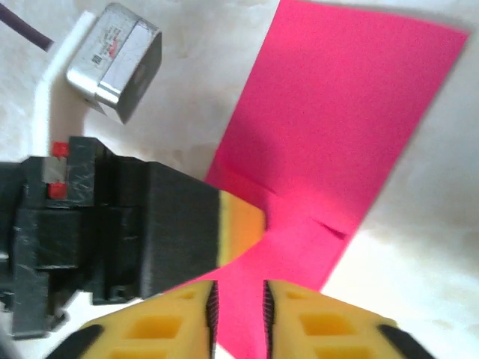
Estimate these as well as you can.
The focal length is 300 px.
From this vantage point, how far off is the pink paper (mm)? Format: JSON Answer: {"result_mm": 146}
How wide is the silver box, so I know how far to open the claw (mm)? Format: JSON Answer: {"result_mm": 34}
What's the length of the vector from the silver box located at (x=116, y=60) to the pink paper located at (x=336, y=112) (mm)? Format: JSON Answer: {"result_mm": 106}
